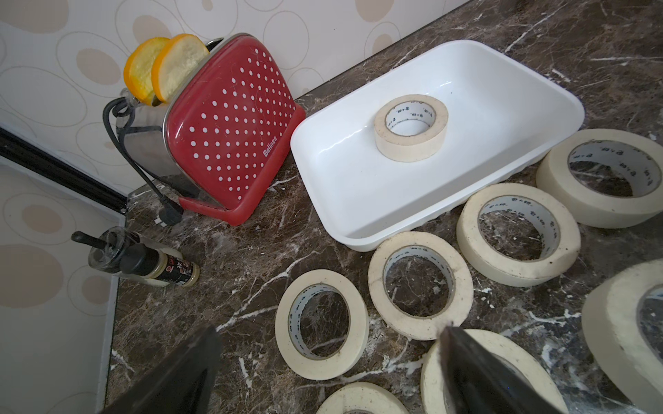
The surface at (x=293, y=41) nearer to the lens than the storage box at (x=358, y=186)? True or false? False
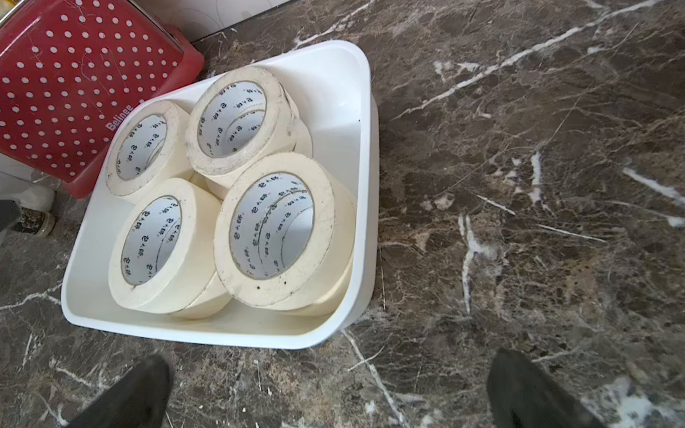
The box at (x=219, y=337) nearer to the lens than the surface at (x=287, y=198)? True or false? True
